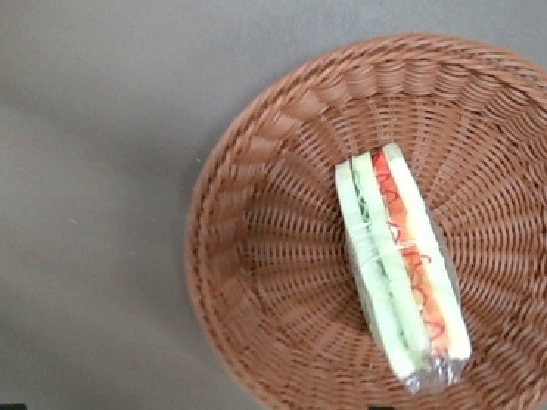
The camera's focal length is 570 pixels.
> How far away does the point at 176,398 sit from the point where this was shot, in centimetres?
Approx. 47.8 cm.
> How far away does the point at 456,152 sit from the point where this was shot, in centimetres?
Approx. 41.2 cm.
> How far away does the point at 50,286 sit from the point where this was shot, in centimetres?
Approx. 45.9 cm.
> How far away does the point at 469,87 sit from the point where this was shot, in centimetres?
Approx. 38.5 cm.
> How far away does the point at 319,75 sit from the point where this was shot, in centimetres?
Approx. 36.3 cm.
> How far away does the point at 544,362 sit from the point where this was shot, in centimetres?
Approx. 41.0 cm.
